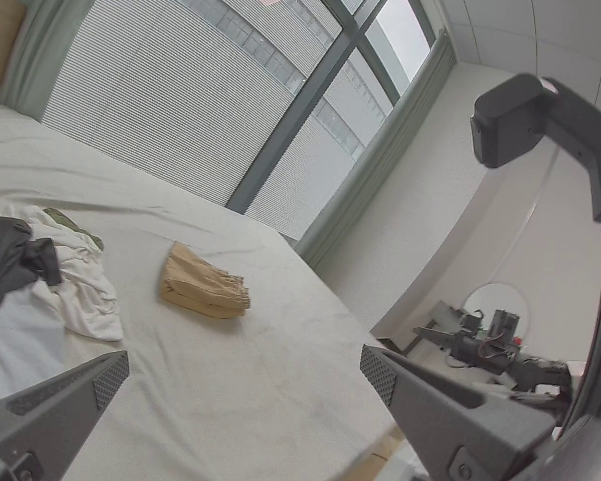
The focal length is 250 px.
what depth is point column 311, row 150 at
In meters, please.
Answer: About 1.87 metres
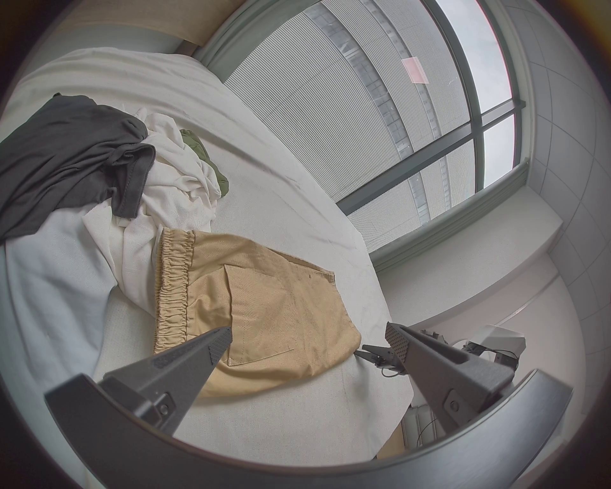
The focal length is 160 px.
what depth is point column 224, row 247 at
In meters, please.
Answer: About 0.19 metres
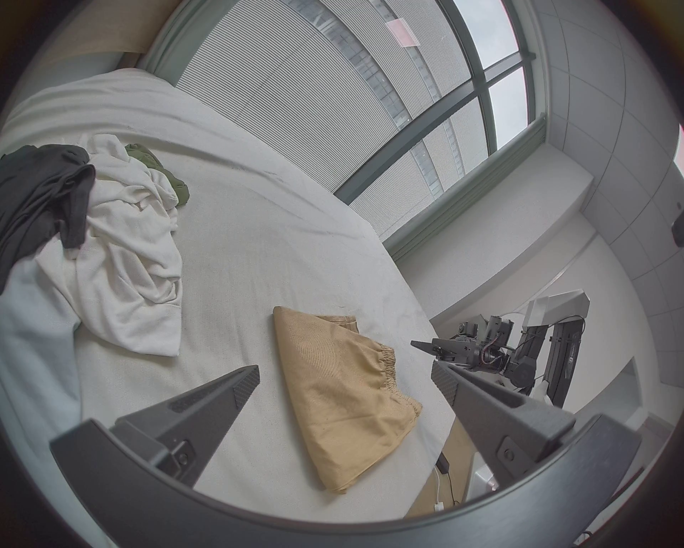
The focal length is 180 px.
what depth is point column 295, row 131 at
In meters, please.
Answer: About 0.94 metres
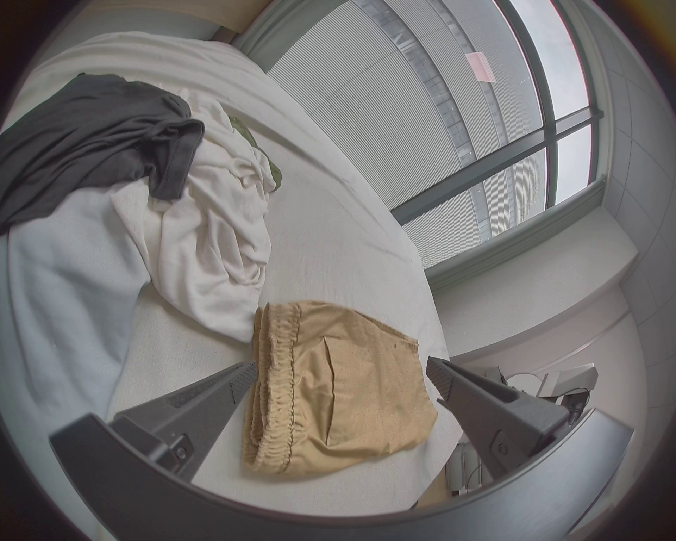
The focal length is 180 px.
what depth is point column 360, row 162 at
In meters, please.
Answer: About 1.11 metres
